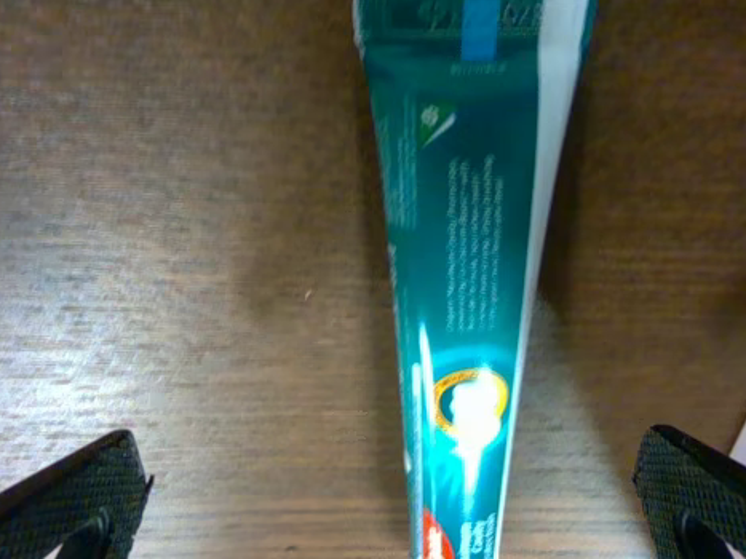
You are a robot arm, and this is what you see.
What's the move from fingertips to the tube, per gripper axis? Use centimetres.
right: 1.2, then up: 6.8, then forward: 1.3
